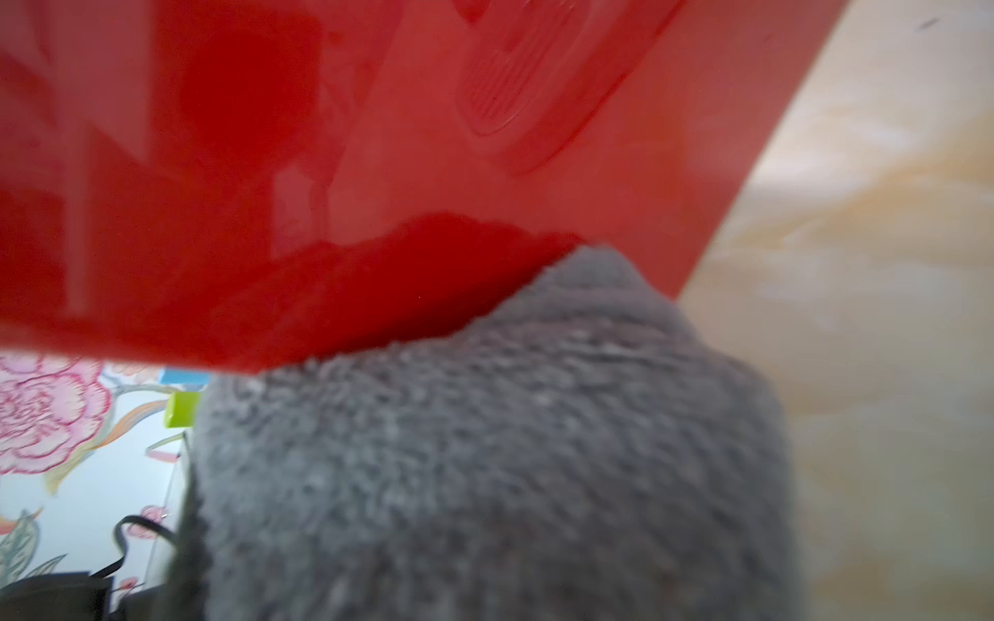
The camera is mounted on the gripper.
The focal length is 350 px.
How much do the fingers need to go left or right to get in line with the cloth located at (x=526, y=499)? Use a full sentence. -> The left/right gap between the gripper fingers and the cloth located at (x=526, y=499) measures 0.5 centimeters to the right.
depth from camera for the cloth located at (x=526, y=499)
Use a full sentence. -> The distance from the camera to the cloth located at (x=526, y=499) is 4.8 centimeters.
